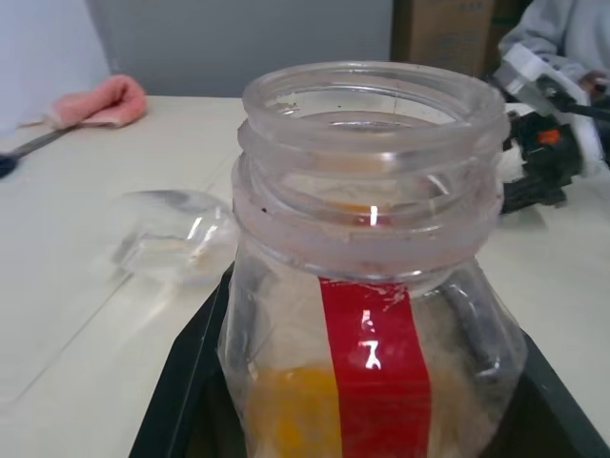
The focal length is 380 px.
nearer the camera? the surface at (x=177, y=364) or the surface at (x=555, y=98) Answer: the surface at (x=177, y=364)
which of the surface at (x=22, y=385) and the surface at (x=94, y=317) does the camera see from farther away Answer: the surface at (x=94, y=317)
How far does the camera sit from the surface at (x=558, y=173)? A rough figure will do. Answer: roughly 30 cm
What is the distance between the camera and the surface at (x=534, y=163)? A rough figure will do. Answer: roughly 31 cm
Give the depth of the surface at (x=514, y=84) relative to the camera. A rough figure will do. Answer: roughly 28 cm
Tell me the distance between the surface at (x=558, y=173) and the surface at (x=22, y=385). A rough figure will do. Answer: roughly 43 cm
